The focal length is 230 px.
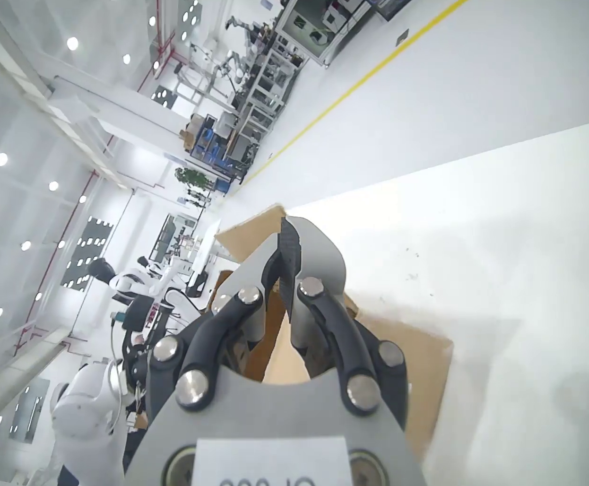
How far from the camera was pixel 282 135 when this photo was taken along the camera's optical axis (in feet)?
12.417

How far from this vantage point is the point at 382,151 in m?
1.461

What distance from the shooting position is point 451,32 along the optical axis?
4.044 feet

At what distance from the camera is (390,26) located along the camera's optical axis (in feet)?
6.132

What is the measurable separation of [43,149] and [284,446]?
818.5 centimetres

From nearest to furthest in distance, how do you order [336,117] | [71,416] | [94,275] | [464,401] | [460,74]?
[464,401] → [71,416] → [460,74] → [94,275] → [336,117]

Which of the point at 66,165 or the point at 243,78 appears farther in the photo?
the point at 66,165

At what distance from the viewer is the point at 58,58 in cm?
382.2

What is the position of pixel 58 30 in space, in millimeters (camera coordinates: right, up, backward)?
(-4645, 4178, -3483)

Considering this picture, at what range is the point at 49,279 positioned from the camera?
19.512ft

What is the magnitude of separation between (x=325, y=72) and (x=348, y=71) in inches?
33.12

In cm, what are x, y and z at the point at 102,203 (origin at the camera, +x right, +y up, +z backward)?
(-601.8, 121.7, -661.4)

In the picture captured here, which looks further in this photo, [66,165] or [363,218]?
[66,165]

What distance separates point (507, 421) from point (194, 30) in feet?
28.944

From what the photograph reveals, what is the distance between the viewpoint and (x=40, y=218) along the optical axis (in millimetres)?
5399

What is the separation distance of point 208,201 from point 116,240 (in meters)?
3.026

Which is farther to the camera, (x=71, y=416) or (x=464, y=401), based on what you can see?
(x=71, y=416)

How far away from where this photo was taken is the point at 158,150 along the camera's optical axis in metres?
5.416

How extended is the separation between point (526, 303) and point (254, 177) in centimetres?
463.4

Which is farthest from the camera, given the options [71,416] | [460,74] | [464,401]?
[460,74]

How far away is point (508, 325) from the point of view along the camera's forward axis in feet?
0.742

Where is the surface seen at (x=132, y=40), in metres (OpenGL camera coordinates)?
(-4.346, 5.434, -5.242)

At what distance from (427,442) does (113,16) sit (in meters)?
8.292
